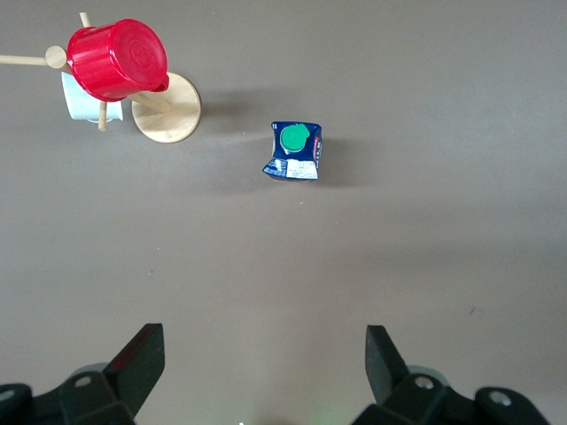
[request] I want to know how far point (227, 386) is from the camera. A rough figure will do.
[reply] 0.68 m
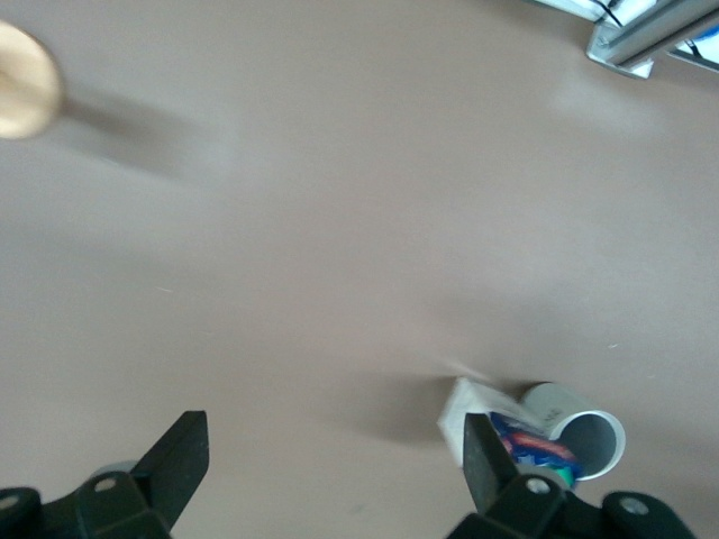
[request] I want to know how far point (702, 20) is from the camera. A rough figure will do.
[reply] 0.37 m
